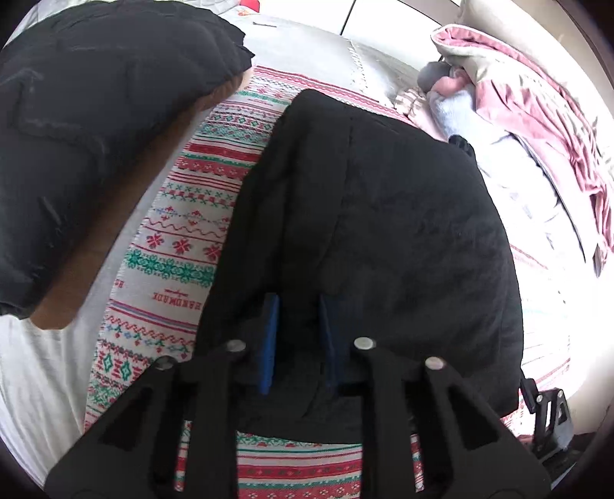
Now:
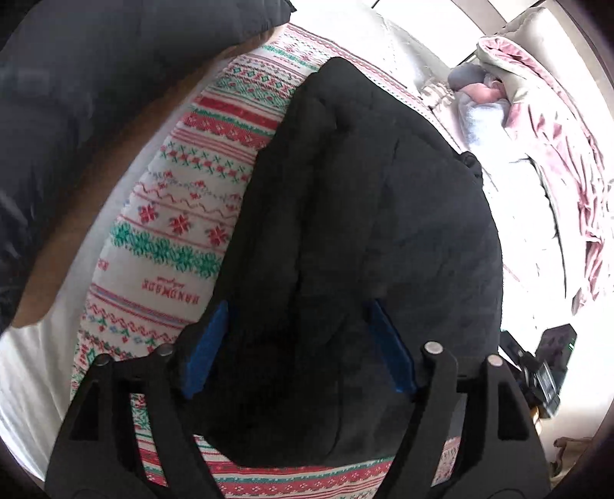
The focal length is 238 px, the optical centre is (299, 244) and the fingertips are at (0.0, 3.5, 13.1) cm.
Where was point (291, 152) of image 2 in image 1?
[267, 177]
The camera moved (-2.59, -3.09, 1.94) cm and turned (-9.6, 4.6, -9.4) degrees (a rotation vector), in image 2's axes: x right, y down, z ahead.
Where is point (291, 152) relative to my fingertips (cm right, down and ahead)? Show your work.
In image 1: (267, 177)
Lens distortion: small
Without the rotation = (267, 177) rotated by (9.6, -4.6, 9.4) degrees = (260, 124)
Shift in x = 260 - 291 = -31 px
Pixels from centre = 260 - 299 = -39 px
Depth = (focal length * move right - pixels from centre * move ahead) / shift = (238 * (-2.59) - (-39) * 1.94) / (-31) = (-616.42 - (-75.66)) / (-31) = -540.76 / (-31) = 17.4 cm
Right of the camera: about -0.7 cm
Down from the camera: about -7.1 cm
Offset = (right, down, depth) - fingertips = (-0.7, -7.1, 17.4) - (0.0, 3.5, 13.1) = (-0.7, -10.6, 4.3) cm
Between the fingers? no
